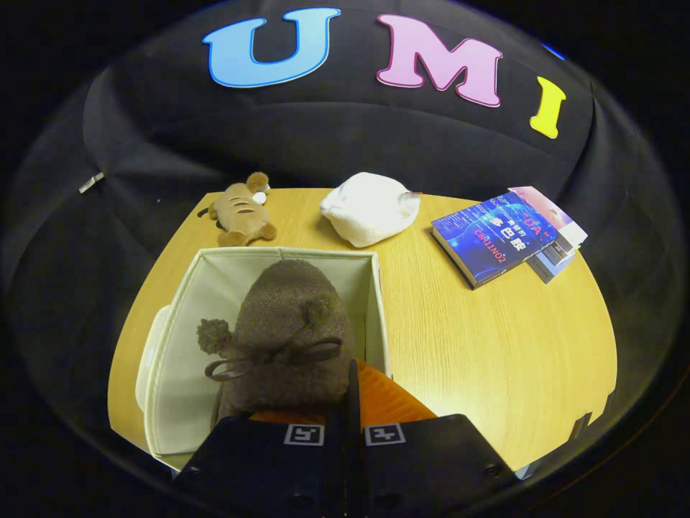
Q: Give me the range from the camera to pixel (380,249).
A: 18 inches
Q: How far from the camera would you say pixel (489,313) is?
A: 14 inches
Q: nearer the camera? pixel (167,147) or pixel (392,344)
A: pixel (392,344)
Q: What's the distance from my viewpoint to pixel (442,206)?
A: 22 inches
